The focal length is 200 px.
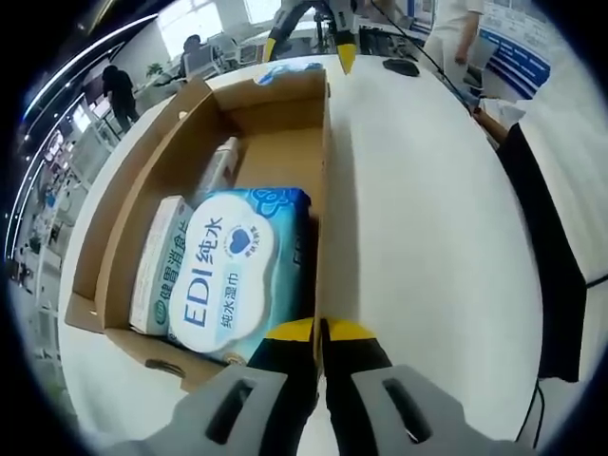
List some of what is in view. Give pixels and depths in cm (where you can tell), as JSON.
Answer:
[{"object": "blue pack", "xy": [286, 71]}, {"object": "white carton", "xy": [157, 267], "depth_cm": 11.4}, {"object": "wet wipes", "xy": [233, 275], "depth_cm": 11.0}, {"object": "bottle", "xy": [217, 171], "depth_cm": 19.6}]

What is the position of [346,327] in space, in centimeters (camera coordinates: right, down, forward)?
(1.4, 4.5, 8.7)

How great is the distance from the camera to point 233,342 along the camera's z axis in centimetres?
9.6

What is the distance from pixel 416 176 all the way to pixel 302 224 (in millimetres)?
153

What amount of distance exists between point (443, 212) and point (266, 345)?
0.667 feet

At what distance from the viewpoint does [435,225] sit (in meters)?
0.178

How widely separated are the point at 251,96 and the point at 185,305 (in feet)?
0.789

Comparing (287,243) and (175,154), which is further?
(175,154)

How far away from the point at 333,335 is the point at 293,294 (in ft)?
0.159

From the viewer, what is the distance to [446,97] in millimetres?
300

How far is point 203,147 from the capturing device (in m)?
0.195

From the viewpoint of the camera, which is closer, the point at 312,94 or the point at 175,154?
the point at 175,154

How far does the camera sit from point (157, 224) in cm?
13.0

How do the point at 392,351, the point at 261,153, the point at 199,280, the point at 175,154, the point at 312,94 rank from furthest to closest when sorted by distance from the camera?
the point at 261,153 > the point at 312,94 > the point at 175,154 > the point at 392,351 > the point at 199,280

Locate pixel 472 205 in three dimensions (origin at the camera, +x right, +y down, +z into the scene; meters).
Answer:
(0.185, -0.031, 0.182)

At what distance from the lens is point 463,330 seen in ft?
0.425

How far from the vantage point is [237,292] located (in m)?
0.106

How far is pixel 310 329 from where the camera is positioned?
8.6cm
